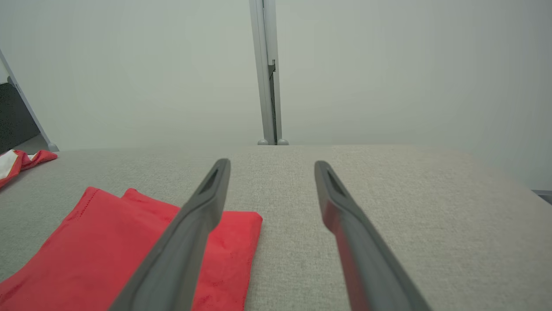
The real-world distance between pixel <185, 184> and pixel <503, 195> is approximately 447 mm.
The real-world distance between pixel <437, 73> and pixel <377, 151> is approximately 384 mm.
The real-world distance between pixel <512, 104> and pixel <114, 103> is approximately 1287 mm.
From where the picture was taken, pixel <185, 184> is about 328 mm away.
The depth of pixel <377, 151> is 398 mm.
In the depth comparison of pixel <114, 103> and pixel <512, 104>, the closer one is pixel <512, 104>.
